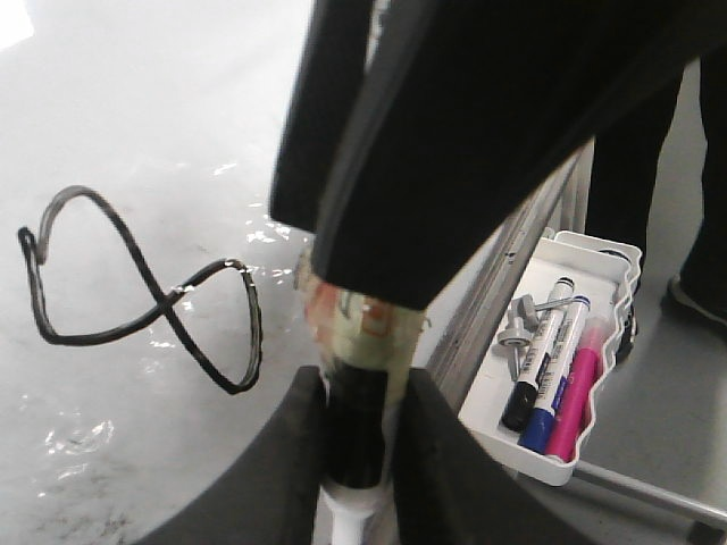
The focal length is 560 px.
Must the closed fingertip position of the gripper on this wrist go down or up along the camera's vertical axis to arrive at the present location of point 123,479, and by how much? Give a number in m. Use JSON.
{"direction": "down", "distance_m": 0.027}

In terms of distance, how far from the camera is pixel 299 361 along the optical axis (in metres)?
0.191

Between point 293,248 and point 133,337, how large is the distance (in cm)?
6.4

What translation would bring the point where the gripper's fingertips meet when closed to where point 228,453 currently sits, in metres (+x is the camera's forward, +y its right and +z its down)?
(0.051, -0.040, 0.027)

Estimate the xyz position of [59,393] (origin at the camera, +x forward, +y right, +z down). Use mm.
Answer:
(147, -79, 37)

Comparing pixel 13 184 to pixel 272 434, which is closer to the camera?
pixel 272 434

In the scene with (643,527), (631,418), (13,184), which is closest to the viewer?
(13,184)

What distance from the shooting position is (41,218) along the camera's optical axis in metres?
0.158

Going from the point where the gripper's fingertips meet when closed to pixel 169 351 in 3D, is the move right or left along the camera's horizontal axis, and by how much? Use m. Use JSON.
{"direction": "left", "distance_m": 0.057}

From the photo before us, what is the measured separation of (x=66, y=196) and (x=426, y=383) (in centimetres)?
12.1

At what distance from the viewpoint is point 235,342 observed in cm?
18.0

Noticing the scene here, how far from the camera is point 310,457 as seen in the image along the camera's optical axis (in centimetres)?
8.0

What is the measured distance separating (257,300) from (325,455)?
0.101m

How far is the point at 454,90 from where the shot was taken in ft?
0.229

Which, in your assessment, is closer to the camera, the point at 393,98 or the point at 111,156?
the point at 393,98

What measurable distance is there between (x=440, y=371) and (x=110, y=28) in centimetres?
17.2

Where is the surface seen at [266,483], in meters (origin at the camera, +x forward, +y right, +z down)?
(0.073, -0.013, 0.030)

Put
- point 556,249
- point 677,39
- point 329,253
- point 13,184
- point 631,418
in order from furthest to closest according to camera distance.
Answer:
point 631,418
point 556,249
point 13,184
point 329,253
point 677,39

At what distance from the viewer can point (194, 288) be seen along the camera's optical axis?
0.177 metres

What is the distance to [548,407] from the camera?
0.382 meters

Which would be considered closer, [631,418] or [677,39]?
[677,39]

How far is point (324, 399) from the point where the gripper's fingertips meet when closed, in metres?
0.021

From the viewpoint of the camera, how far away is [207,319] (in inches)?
6.95

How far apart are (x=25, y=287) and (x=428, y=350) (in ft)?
0.468

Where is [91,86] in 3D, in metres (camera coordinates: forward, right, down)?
(0.179, -0.086, -0.052)

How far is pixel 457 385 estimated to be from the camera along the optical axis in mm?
222

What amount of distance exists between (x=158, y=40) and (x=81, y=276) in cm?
9.1
